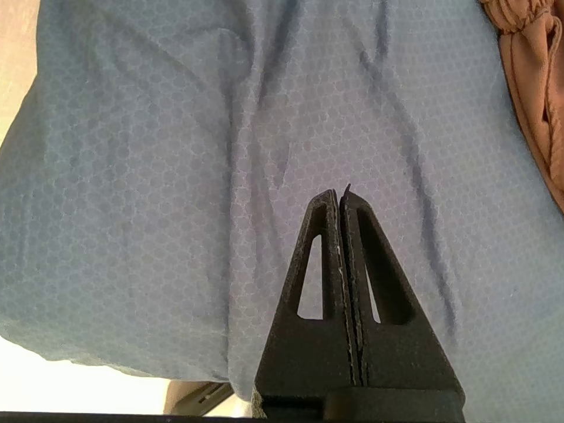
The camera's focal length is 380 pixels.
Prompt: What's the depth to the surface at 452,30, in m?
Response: approximately 0.256 meters

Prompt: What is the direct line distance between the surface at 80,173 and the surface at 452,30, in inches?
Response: approximately 10.0 inches

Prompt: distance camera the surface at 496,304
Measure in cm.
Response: approximately 26.3 centimeters

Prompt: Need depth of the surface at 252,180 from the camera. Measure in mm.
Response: approximately 206 millimeters

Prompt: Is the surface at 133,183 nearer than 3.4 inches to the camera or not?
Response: nope

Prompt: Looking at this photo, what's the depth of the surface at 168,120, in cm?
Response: approximately 21.3 centimeters

